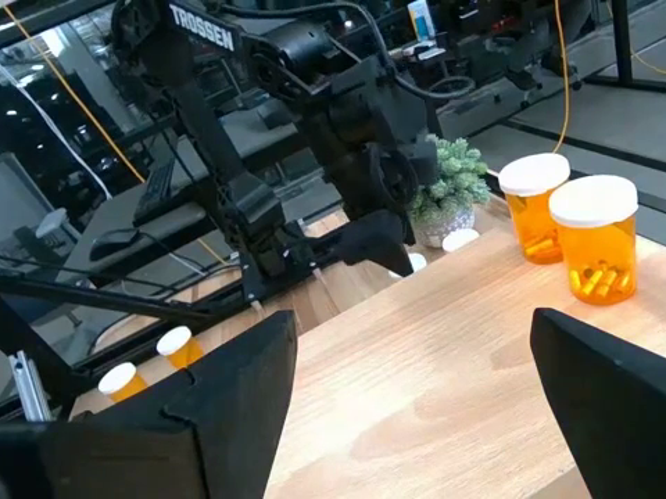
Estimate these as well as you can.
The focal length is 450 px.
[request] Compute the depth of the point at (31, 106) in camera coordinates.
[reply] The camera depth at the point at (31, 106) is 133.9 inches.
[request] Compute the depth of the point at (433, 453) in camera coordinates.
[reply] The camera depth at the point at (433, 453) is 8.9 inches.
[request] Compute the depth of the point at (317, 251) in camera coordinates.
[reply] The camera depth at the point at (317, 251) is 29.8 inches.
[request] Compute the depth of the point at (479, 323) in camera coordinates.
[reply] The camera depth at the point at (479, 323) is 11.3 inches.
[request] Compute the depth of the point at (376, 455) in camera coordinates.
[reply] The camera depth at the point at (376, 455) is 9.5 inches.
